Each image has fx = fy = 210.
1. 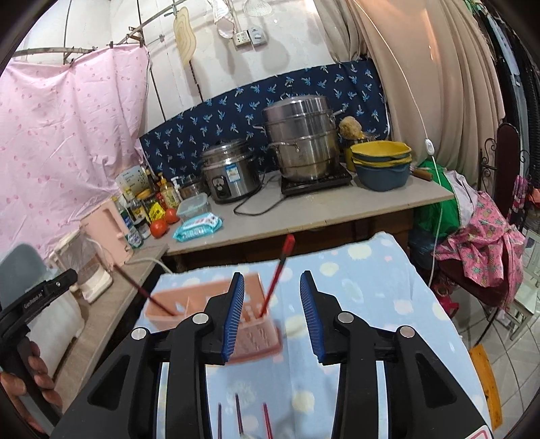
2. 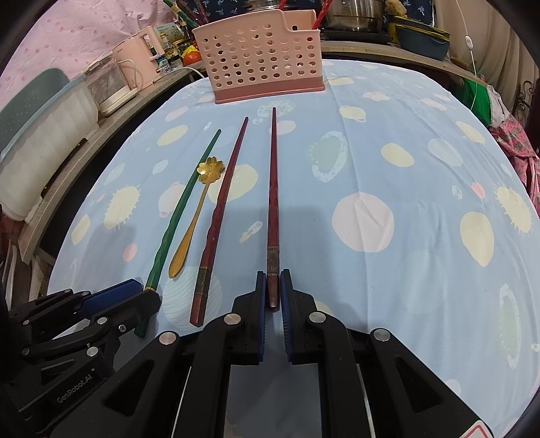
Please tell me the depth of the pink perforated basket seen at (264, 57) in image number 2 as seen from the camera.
23.4 centimeters
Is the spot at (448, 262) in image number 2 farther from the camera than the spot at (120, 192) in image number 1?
Nope
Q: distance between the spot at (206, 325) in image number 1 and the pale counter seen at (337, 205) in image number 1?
65.3 centimeters
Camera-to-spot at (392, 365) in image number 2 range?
4.9 centimeters
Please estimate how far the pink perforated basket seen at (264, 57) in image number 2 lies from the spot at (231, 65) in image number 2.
5.1 centimeters
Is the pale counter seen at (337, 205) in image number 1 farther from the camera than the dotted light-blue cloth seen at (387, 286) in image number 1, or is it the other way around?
The pale counter
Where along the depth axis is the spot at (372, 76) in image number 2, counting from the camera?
29.7 centimeters
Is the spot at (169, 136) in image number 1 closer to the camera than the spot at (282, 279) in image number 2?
Nope
